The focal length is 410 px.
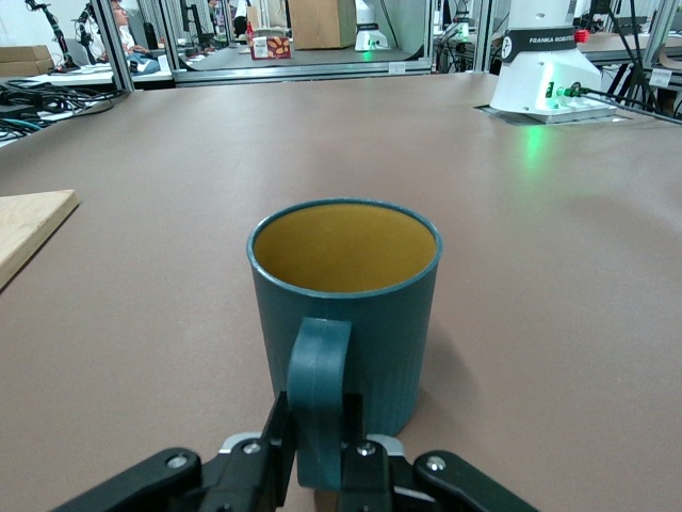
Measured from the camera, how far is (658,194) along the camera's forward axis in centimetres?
44.7

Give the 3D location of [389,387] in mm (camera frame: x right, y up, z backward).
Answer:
(19, -54, -174)

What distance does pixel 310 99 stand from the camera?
1.076 m

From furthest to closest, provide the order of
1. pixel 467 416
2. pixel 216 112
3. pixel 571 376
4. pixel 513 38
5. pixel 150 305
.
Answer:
pixel 216 112, pixel 513 38, pixel 150 305, pixel 571 376, pixel 467 416

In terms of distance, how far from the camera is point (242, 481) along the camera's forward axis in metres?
0.098

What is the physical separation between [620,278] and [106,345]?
1.216ft

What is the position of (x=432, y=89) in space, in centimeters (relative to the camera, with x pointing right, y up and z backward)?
(24.8, 48.5, -116.2)

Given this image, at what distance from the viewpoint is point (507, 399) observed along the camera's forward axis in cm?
21.8

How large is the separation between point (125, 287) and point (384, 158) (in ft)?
1.317

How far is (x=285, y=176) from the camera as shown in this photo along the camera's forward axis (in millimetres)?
549

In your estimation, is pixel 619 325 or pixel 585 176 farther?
pixel 585 176

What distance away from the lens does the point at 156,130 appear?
82.8cm

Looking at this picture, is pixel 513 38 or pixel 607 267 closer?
pixel 607 267

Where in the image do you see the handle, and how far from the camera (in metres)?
(319, 384), 0.133 metres

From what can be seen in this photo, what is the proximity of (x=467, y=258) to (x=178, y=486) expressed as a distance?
288 millimetres

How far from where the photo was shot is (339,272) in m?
0.223

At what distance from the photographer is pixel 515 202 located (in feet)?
1.465

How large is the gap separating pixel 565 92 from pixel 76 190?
842mm

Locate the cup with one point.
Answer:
(346, 288)
